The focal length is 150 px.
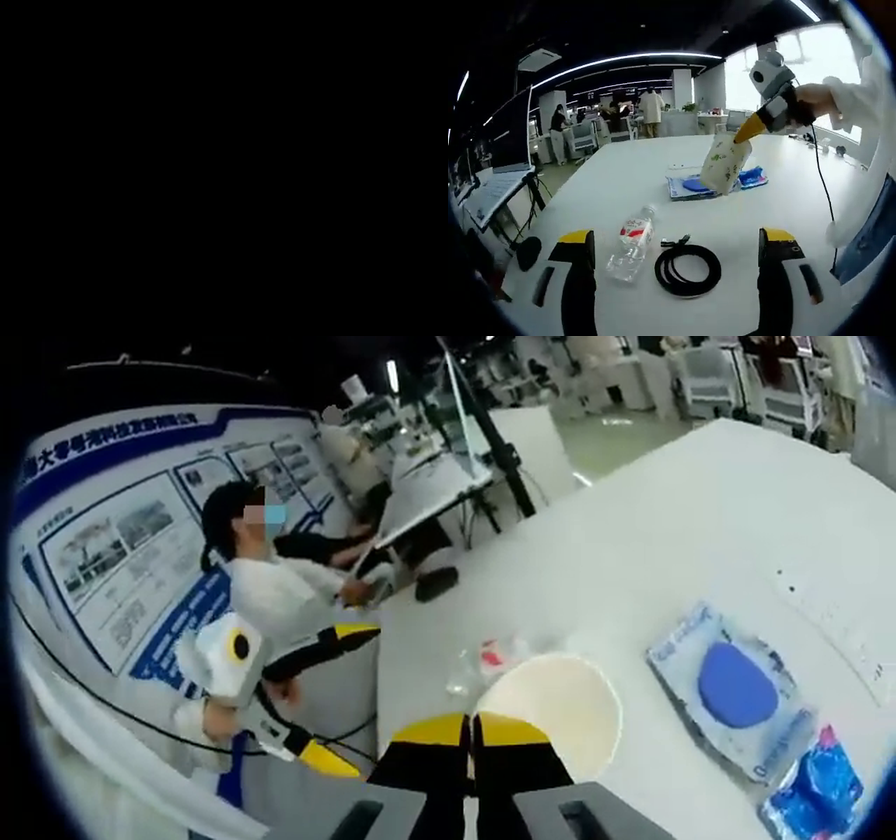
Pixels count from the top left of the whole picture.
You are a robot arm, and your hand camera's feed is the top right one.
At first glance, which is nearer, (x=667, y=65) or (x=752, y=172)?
(x=752, y=172)

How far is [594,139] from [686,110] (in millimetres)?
2441

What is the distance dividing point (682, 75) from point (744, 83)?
3.054 meters

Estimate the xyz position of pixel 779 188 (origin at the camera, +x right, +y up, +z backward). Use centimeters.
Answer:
(34.8, -7.5, -41.0)

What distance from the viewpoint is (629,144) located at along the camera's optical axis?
101.4cm

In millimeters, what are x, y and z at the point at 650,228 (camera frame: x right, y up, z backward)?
(-48, -114, -253)

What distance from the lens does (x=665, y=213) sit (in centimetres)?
35.1

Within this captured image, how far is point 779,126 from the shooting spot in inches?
7.07

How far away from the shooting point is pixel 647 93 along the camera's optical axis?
104.61 inches

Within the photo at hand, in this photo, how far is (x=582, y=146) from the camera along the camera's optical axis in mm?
2522

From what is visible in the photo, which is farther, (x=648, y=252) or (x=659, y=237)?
(x=659, y=237)

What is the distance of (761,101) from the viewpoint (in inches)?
107.68

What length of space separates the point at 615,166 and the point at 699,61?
18.253 ft

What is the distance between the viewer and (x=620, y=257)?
0.213m

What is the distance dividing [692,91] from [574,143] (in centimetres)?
494.4

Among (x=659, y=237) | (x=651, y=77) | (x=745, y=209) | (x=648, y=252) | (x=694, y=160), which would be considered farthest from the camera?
(x=651, y=77)

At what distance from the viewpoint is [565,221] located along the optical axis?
29.6 cm
